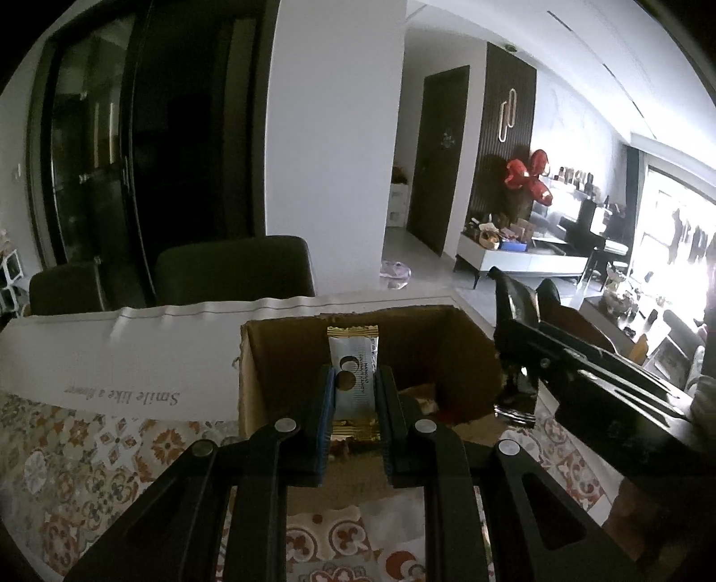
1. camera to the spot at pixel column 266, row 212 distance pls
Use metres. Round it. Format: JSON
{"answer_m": 1.16}
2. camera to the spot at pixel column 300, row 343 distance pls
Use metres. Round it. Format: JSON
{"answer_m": 0.27}
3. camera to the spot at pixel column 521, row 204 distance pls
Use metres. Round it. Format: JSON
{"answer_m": 2.15}
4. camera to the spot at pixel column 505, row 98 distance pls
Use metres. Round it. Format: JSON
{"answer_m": 1.65}
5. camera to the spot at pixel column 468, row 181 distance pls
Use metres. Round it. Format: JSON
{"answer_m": 2.18}
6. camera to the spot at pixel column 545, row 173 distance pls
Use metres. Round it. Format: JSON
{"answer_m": 2.11}
